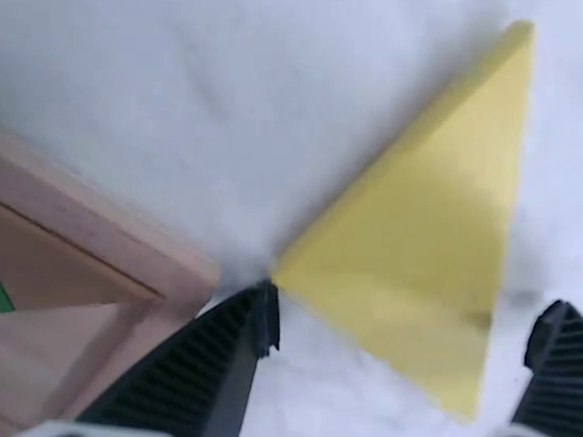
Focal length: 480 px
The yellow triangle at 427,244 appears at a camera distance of 11.5 centimetres.
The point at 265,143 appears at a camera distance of 11.0 centimetres.
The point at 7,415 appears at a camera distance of 15.3 centimetres.
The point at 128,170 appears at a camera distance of 11.7 centimetres.
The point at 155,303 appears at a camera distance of 12.7 centimetres.
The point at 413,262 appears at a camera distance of 11.7 centimetres.
